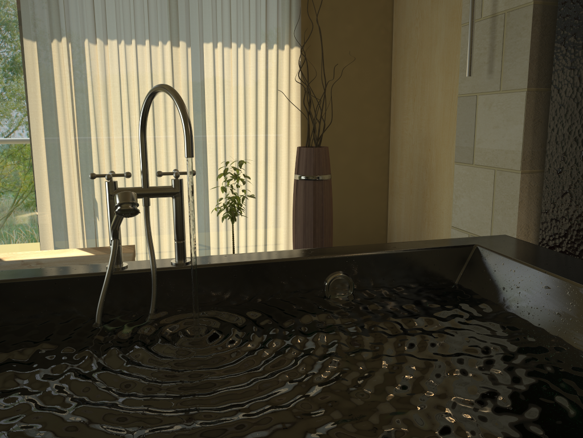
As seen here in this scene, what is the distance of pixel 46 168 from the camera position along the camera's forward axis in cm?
320

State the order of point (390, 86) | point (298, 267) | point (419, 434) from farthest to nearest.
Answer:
point (390, 86) > point (298, 267) > point (419, 434)

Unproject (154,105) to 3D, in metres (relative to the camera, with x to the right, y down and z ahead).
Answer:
(-0.90, -0.69, 3.29)

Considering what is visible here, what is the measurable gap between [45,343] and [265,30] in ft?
9.07

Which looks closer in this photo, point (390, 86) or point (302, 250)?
point (302, 250)

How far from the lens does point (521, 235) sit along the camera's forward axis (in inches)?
78.7

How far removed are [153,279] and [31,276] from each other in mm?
293

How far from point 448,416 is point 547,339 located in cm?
43

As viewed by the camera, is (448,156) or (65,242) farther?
(65,242)

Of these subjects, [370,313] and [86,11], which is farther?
[86,11]

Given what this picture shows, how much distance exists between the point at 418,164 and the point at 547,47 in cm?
154

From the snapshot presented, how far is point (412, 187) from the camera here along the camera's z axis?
3.48m

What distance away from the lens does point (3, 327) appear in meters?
1.22

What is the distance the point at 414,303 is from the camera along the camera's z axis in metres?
1.36

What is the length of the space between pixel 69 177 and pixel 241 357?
2603 mm

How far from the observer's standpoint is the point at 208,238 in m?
3.52

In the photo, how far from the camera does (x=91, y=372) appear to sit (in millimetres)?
1003

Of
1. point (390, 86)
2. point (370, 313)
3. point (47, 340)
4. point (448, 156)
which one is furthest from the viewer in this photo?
point (390, 86)

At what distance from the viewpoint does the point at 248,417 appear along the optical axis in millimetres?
836

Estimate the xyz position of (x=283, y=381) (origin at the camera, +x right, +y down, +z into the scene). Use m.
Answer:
(-0.02, 0.32, 0.96)

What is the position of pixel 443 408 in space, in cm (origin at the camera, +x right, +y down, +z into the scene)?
(26, 34, 87)

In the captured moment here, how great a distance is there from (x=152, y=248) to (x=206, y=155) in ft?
7.17

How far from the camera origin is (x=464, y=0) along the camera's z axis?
2.25 meters
